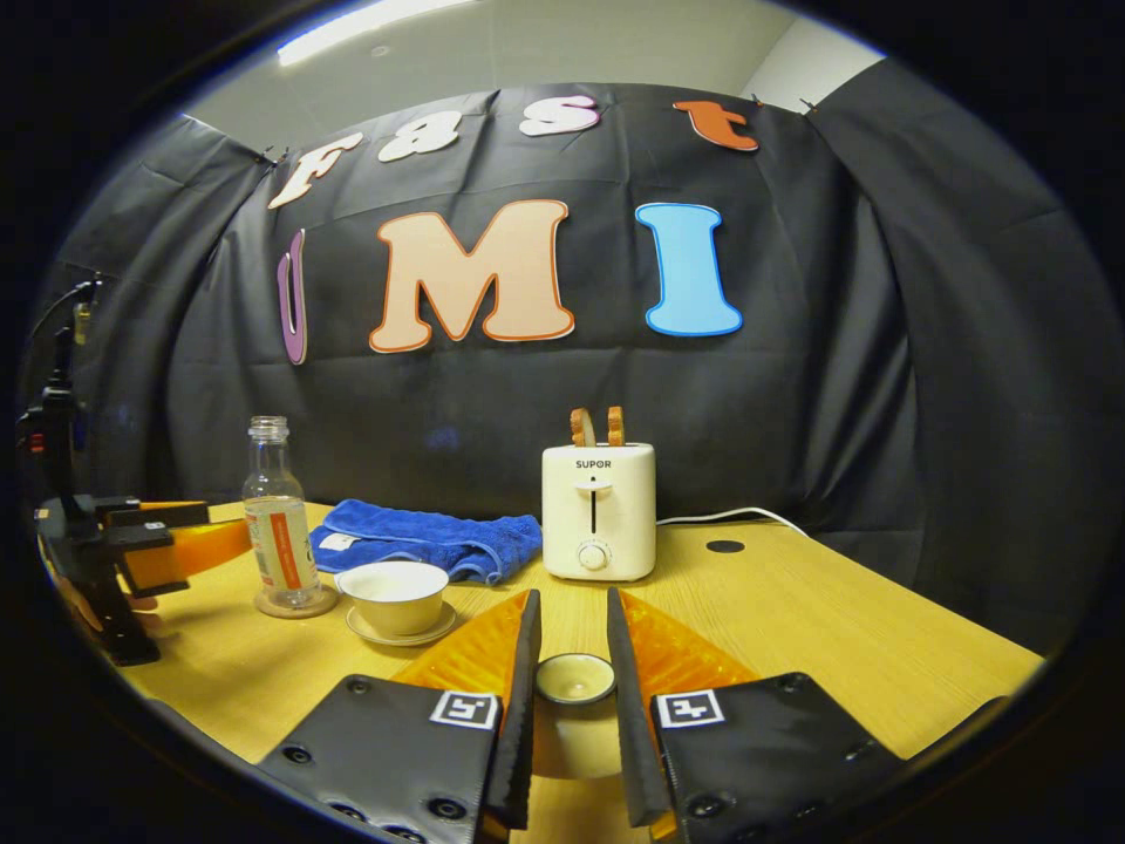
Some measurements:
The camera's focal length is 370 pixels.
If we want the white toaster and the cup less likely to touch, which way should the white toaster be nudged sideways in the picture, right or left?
Right.
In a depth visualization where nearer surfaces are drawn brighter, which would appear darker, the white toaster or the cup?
The white toaster.
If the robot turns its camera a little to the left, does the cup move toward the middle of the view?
Yes.
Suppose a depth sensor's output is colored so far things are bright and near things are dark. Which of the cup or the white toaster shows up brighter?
The white toaster.
